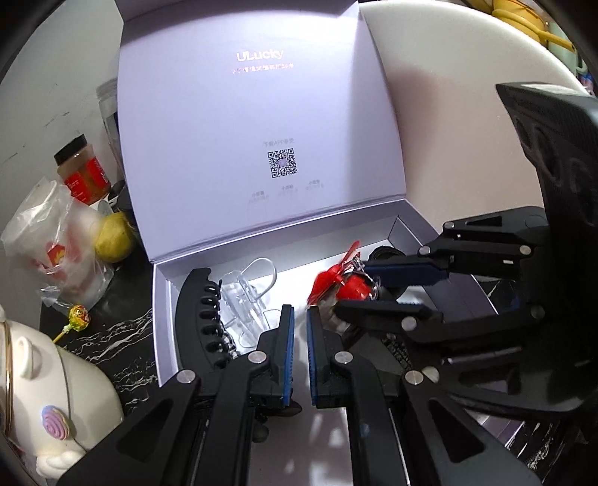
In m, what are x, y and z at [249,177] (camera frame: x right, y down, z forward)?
(-0.033, -0.051, 0.147)

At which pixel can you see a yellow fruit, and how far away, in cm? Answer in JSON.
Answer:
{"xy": [112, 239], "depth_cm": 18.4}

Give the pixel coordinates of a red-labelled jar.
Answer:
(82, 172)

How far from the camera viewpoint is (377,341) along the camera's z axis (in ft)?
0.54

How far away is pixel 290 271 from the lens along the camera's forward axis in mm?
204

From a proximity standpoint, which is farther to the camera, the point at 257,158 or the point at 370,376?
the point at 257,158

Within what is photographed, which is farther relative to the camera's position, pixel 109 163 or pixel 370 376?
pixel 109 163

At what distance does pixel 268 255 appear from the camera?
0.595 ft

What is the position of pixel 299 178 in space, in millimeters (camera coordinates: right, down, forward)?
(1, -53, 158)

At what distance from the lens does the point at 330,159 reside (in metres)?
0.16

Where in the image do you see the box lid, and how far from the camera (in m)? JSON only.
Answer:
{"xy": [243, 112], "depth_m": 0.131}

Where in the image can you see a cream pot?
(56, 393)

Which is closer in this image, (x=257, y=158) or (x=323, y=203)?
(x=257, y=158)

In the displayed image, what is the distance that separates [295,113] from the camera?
141 mm

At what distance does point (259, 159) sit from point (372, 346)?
161mm

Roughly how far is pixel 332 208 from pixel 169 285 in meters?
0.14

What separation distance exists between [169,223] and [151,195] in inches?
0.93

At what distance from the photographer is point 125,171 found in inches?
4.64

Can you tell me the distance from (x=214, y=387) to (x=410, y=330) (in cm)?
8.0

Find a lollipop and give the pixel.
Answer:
(79, 314)

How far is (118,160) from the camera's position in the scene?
216mm

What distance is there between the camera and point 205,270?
163 mm

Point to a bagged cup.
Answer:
(49, 232)
